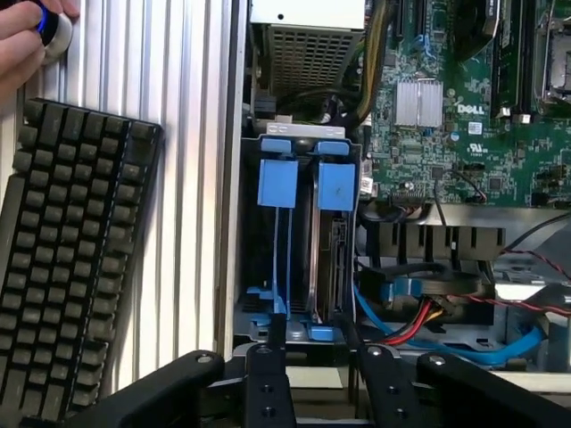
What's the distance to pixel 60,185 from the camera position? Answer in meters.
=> 0.32
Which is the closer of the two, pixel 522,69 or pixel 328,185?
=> pixel 328,185
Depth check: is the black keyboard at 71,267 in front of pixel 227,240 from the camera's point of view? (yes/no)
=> no
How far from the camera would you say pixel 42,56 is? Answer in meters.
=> 0.33
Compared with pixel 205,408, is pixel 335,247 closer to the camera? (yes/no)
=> no
